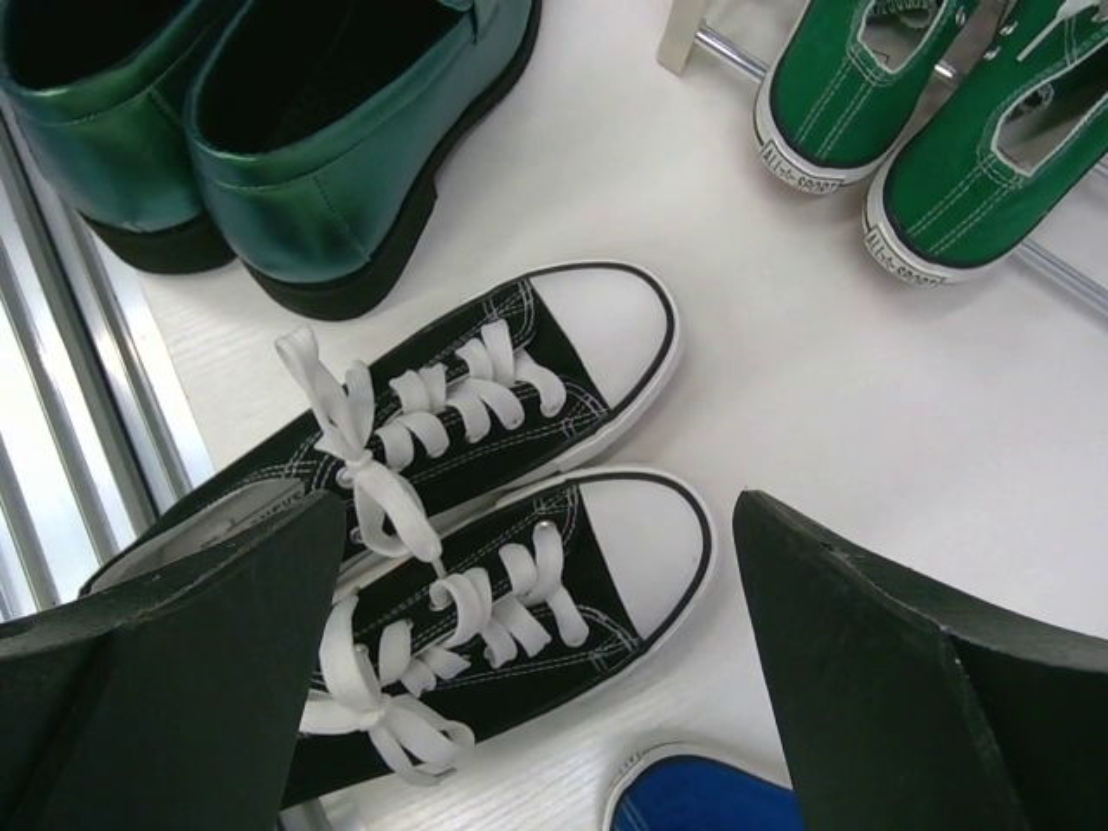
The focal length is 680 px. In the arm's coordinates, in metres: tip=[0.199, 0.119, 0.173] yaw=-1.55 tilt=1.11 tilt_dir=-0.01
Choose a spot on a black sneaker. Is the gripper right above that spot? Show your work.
Black sneaker: at (506, 393)
Where the gripper would land: (521, 543)
Gap right in the picture ~ -0.007 m
Gap up in the picture ~ 0.055 m
Picture right, in the arm's axes = (cos(yaw), sin(yaw)) = (cos(-1.55), sin(-1.55)) = (0.021, -1.000)
Picture up, in the arm's axes = (-sin(yaw), cos(yaw)) = (1.000, 0.021)
Move = gap right * picture right + gap up * picture up = -0.007 * (0.021, -1.000) + 0.055 * (1.000, 0.021) = (0.055, 0.008) m
Target = tip + move = (0.199, 0.119) + (0.055, 0.008) = (0.254, 0.127) m
Distance to move = sqrt(0.055**2 + 0.008**2) = 0.056 m
Lined up (within 0.02 m)? 0.056 >= 0.02, so no
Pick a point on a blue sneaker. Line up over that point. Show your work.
Blue sneaker: at (676, 786)
Where the gripper would land: (521, 543)
Gap right in the picture ~ 0.060 m
Gap up in the picture ~ -0.090 m
Picture right, in the arm's axes = (cos(yaw), sin(yaw)) = (cos(-1.55), sin(-1.55)) = (0.021, -1.000)
Picture up, in the arm's axes = (-sin(yaw), cos(yaw)) = (1.000, 0.021)
Move = gap right * picture right + gap up * picture up = 0.060 * (0.021, -1.000) + (-0.090) * (1.000, 0.021) = (-0.089, -0.062) m
Target = tip + move = (0.199, 0.119) + (-0.089, -0.062) = (0.110, 0.057) m
Distance to move = sqrt((-0.089)**2 + (-0.062)**2) = 0.108 m
Lined up already (within 0.02 m)? 0.108 >= 0.02, so no
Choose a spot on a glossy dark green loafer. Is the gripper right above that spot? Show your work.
Glossy dark green loafer: at (336, 215)
Where the gripper would land: (521, 543)
Gap right in the picture ~ -0.074 m
Gap up in the picture ~ 0.124 m
Picture right, in the arm's axes = (cos(yaw), sin(yaw)) = (cos(-1.55), sin(-1.55)) = (0.021, -1.000)
Picture up, in the arm's axes = (-sin(yaw), cos(yaw)) = (1.000, 0.021)
Move = gap right * picture right + gap up * picture up = -0.074 * (0.021, -1.000) + 0.124 * (1.000, 0.021) = (0.122, 0.077) m
Target = tip + move = (0.199, 0.119) + (0.122, 0.077) = (0.321, 0.196) m
Distance to move = sqrt(0.122**2 + 0.077**2) = 0.144 m
Lined up (within 0.02 m)? 0.144 >= 0.02, so no
